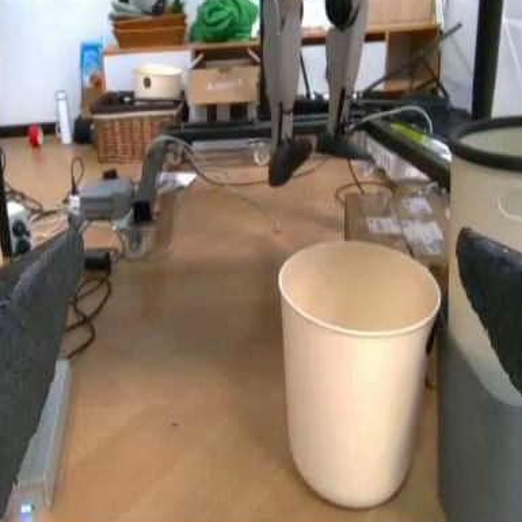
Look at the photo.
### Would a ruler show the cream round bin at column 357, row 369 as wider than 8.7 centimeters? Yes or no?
yes

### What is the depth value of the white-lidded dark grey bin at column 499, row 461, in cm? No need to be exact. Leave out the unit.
49

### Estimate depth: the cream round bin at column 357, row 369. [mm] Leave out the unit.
555

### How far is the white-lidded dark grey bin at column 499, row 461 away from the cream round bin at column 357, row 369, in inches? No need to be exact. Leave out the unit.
7

